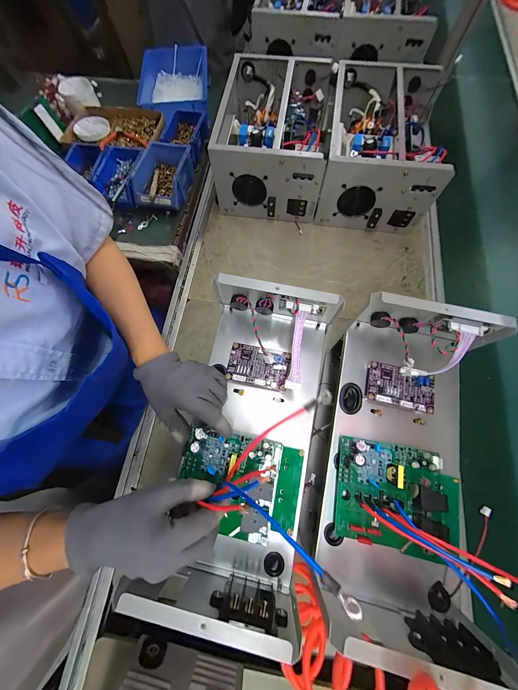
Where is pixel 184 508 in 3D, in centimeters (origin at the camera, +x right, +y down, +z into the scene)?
(-8.2, 17.9, 27.0)

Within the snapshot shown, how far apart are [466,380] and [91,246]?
782 mm

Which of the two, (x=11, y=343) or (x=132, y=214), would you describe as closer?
(x=11, y=343)

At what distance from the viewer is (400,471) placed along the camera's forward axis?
310 mm

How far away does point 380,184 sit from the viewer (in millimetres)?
556

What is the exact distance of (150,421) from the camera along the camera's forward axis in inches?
21.45

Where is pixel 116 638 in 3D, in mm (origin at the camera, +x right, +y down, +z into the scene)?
(-255, 524, 440)

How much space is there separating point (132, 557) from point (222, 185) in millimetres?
729

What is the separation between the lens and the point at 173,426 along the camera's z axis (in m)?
0.338

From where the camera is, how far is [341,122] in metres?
0.600

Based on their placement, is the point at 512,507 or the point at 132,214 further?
the point at 132,214

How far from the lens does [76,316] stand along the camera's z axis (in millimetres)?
264

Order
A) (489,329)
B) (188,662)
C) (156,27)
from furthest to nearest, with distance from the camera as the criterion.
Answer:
(156,27)
(188,662)
(489,329)

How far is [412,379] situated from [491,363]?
1.131ft

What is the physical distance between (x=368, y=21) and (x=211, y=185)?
25.60 inches

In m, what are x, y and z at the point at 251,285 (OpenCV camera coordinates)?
(-0.009, -0.078, 0.322)

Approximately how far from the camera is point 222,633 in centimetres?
21.6

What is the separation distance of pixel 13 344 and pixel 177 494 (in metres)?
0.202

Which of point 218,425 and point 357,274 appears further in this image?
point 357,274

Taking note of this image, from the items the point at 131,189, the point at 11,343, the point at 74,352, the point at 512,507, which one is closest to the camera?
the point at 11,343

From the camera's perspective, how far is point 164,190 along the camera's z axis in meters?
0.703

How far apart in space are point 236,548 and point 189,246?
2.261 feet

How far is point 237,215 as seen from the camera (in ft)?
2.309
